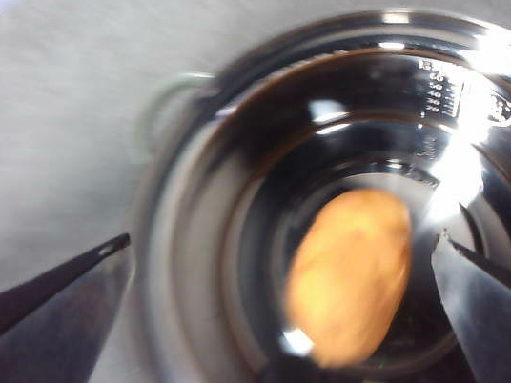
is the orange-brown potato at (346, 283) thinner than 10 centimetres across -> Yes
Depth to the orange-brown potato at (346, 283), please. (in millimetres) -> Roughly 212 millimetres from the viewpoint.
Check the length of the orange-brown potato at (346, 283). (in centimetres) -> That's around 9.3 centimetres.
